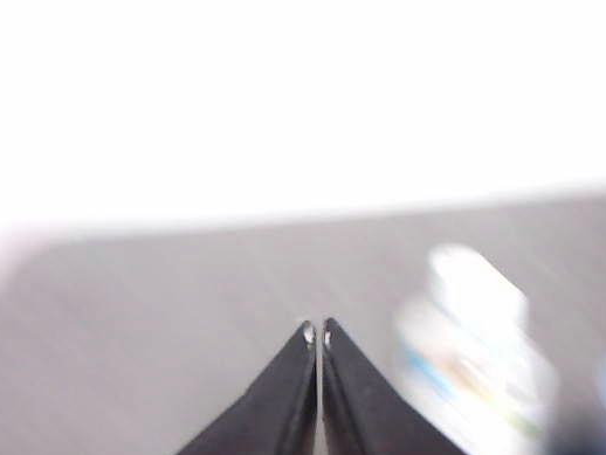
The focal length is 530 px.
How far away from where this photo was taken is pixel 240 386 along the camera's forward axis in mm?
449

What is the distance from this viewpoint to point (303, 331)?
0.115 metres

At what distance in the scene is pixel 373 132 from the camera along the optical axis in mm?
689

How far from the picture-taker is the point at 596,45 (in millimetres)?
664

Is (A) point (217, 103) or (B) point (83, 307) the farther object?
(A) point (217, 103)

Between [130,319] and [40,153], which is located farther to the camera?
[40,153]

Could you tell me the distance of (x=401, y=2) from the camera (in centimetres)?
61.7

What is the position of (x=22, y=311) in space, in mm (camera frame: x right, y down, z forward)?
(-284, 85, 555)

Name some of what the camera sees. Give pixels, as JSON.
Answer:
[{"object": "pale tea bottle", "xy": [474, 364]}]

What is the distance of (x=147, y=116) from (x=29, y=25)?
15.8cm

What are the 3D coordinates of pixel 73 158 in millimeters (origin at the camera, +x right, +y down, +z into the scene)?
(-287, -87, 674)

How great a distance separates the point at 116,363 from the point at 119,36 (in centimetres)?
37.1

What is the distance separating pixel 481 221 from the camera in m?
0.719

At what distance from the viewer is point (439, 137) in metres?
0.701

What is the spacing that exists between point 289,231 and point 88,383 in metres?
0.323

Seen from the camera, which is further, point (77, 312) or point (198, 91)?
point (198, 91)

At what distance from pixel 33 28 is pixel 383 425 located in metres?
0.667

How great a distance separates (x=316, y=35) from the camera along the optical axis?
2.067 feet
